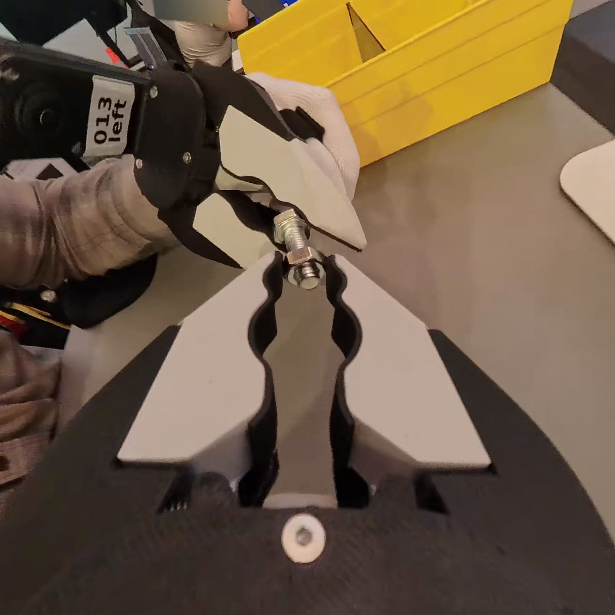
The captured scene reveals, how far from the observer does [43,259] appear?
1.226ft

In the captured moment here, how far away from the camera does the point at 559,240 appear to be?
258 millimetres

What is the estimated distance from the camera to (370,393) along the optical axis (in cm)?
7.7

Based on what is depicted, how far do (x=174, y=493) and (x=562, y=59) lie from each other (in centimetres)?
47.3

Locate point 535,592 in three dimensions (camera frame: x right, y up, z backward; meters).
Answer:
(0.029, -0.036, -0.047)

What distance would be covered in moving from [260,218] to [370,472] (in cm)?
14.7

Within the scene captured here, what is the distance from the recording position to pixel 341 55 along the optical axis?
445mm

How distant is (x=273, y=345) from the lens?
0.31m

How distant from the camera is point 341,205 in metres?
0.15

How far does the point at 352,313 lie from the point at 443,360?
0.03 m

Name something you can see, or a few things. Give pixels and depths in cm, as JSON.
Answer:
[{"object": "grey table", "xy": [475, 259], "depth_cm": 27.6}, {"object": "yellow bin", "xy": [453, 53], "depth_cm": 28.7}, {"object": "hex nut", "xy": [301, 257], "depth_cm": 14.0}]

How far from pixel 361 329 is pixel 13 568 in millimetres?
77

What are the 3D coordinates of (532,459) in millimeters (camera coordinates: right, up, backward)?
(40, -27, -66)

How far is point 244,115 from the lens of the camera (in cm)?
16.3

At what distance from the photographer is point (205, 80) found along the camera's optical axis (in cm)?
17.1
